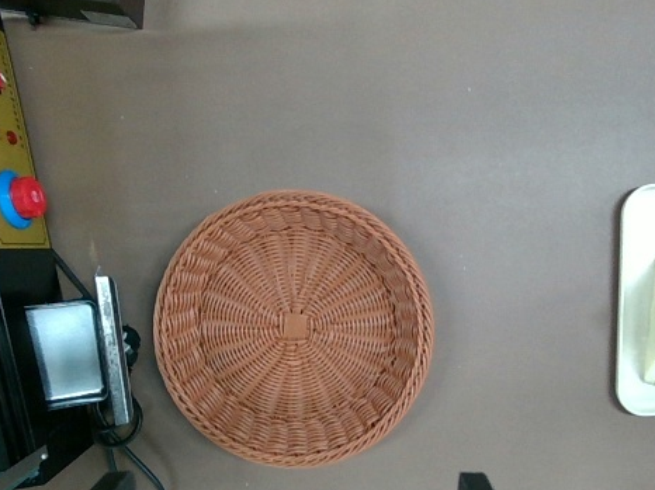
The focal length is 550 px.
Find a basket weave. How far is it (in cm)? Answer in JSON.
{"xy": [293, 310], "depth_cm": 60.5}
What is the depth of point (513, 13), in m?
0.589
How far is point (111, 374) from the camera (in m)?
0.545
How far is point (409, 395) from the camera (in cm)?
57.5
